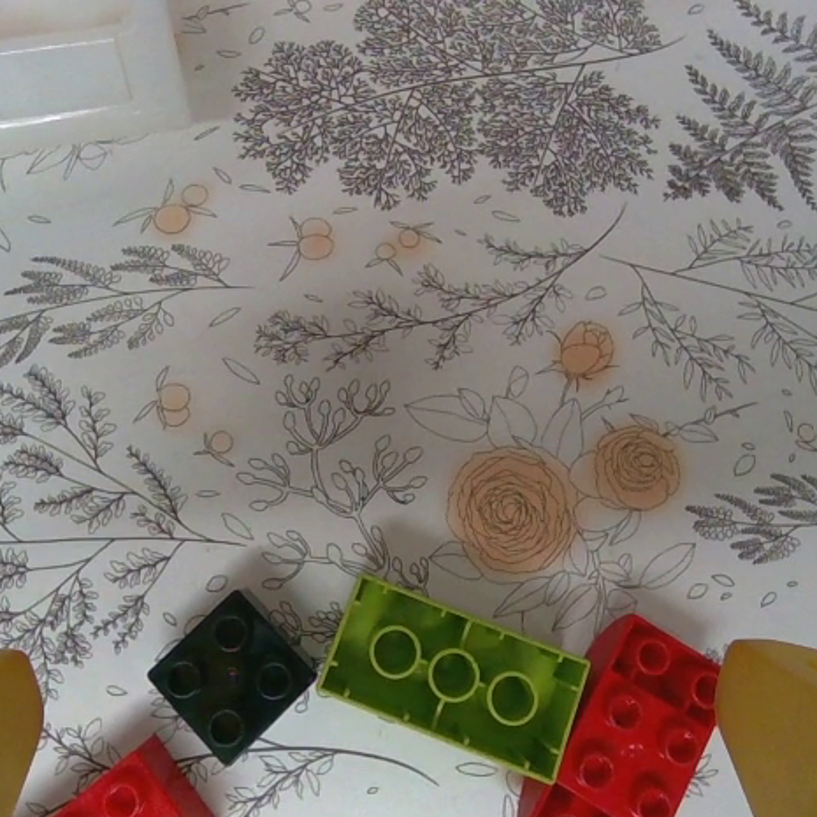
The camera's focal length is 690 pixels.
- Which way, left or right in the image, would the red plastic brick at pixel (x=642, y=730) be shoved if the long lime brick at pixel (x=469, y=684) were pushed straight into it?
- right
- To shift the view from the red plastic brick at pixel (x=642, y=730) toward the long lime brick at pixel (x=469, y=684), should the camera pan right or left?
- left
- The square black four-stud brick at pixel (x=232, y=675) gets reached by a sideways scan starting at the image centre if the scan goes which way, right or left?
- left
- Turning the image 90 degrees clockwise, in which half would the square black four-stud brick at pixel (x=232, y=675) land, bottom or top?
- top
